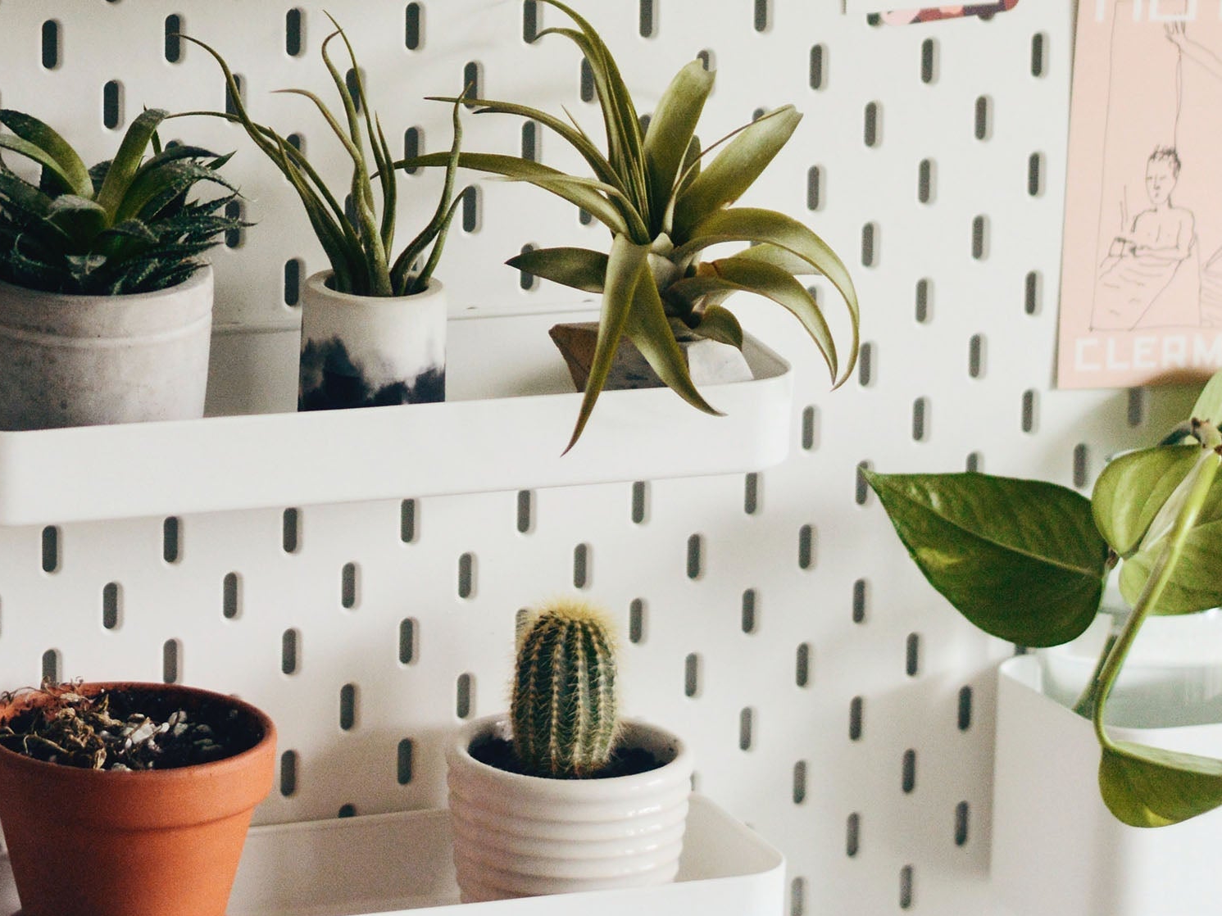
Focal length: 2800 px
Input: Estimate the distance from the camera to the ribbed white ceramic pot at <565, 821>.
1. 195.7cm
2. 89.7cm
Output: 2
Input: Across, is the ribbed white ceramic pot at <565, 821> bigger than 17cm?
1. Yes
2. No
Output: 2
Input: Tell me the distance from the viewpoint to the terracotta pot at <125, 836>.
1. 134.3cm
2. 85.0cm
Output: 2
